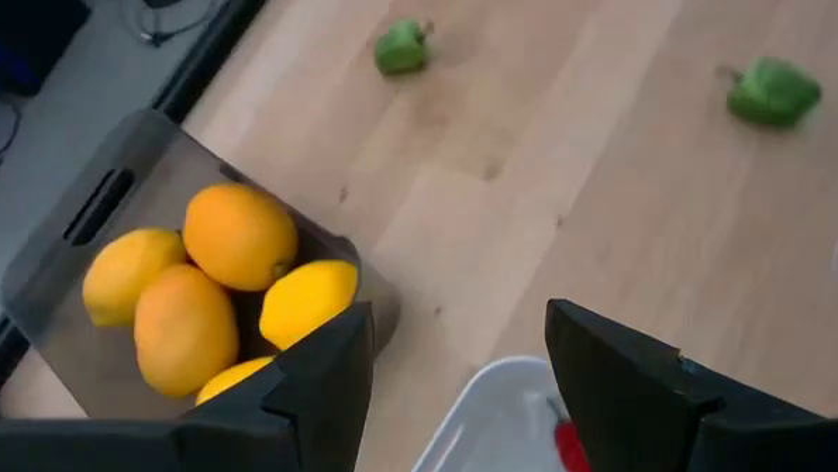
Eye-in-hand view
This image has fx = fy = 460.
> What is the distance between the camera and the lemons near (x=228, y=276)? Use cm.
approximately 26.0 centimeters
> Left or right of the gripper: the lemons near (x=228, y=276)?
left
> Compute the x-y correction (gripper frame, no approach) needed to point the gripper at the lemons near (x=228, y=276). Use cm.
left 11.7 centimeters, down 4.9 centimeters
